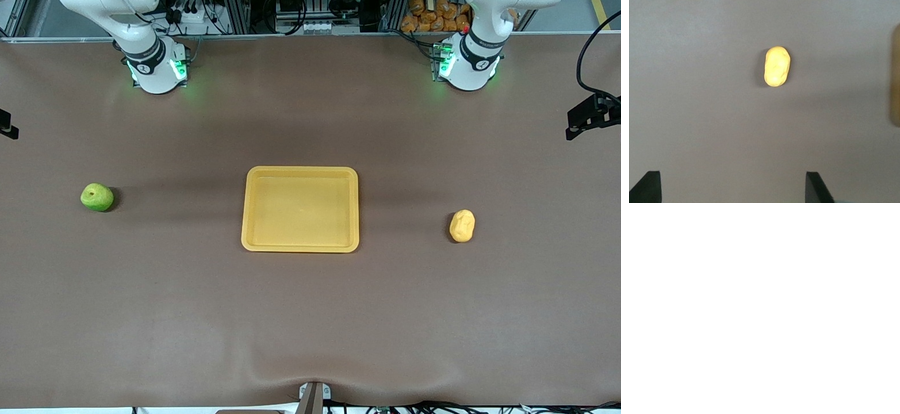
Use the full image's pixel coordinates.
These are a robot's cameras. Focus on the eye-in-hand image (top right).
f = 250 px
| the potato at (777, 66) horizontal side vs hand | right |
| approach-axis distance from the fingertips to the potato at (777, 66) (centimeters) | 39.5 |
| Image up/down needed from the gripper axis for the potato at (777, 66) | up |
